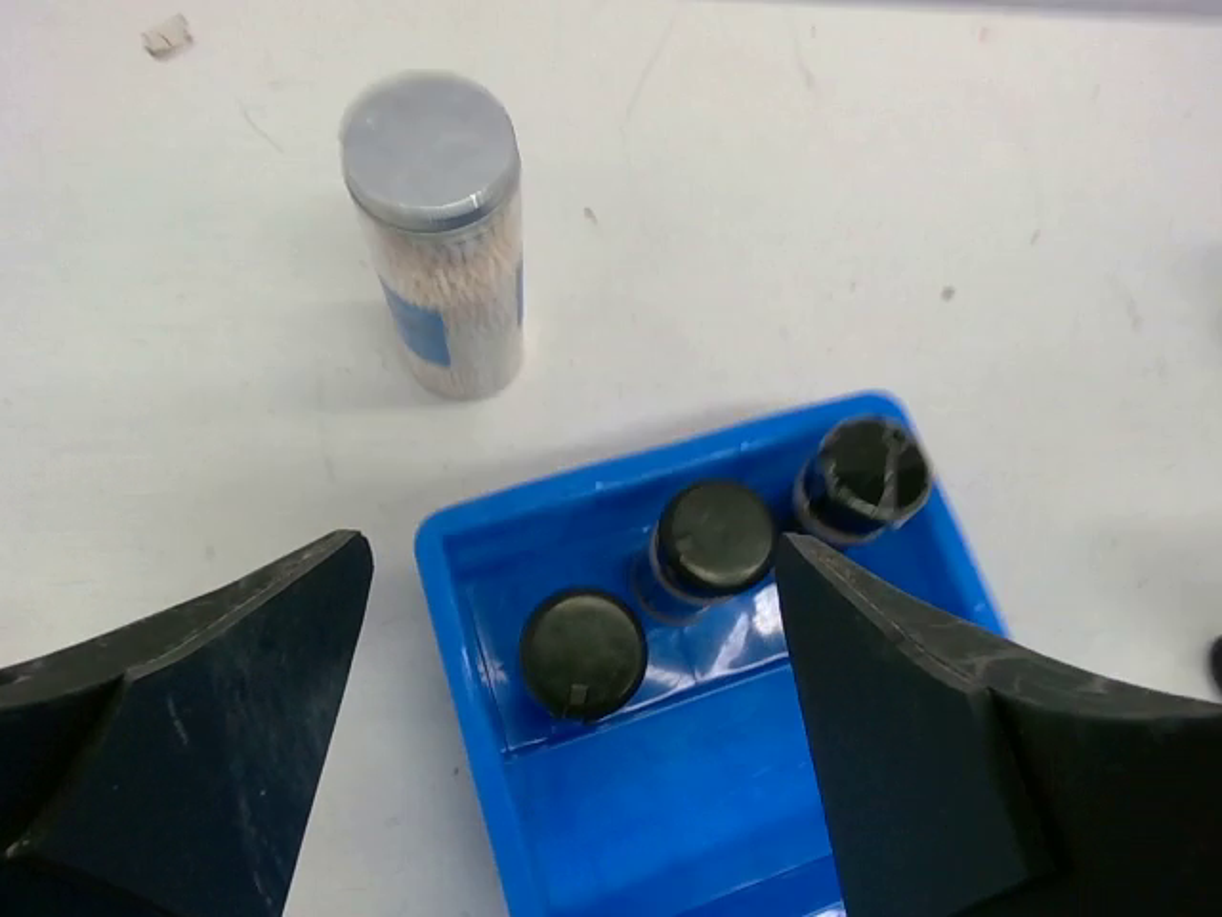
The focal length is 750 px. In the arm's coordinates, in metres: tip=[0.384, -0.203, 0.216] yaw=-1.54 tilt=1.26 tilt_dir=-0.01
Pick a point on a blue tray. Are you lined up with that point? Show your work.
Blue tray: pixel (650, 822)
Where the gripper would land if lowered straight down: (546, 626)
Offset right in the picture ≈ 0.051 m
Offset up in the picture ≈ -0.065 m
Picture right, in the arm's axes = (cos(yaw), sin(yaw)) = (cos(-1.54), sin(-1.54)) = (0.031, -1.000)
Picture up, in the arm's axes = (-sin(yaw), cos(yaw)) = (1.000, 0.031)
Move = offset right × picture right + offset up × picture up = 0.051 × (0.031, -1.000) + (-0.065) × (1.000, 0.031) = (-0.063, -0.053) m
New position = tip + move = (0.384, -0.203) + (-0.063, -0.053) = (0.321, -0.256) m
Distance to move = √((-0.063)² + (-0.053)²) = 0.082 m
Lined up (within 0.02 m)? 0.082 ≥ 0.02, so no
